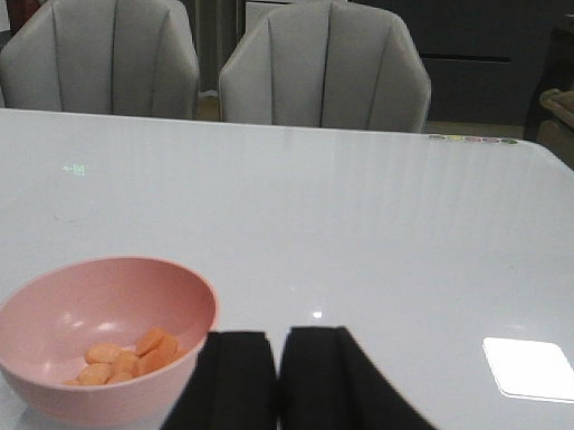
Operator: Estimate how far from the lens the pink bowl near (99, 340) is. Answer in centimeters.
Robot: 37.8 centimeters.
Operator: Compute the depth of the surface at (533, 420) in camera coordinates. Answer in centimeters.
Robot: 35.4 centimeters.
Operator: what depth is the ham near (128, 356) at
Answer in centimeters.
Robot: 36.1 centimeters.
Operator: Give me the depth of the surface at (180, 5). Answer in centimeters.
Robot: 136.6 centimeters.
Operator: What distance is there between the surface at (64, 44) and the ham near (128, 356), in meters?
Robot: 1.190 meters.
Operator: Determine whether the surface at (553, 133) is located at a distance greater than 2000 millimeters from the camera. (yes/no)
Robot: No.
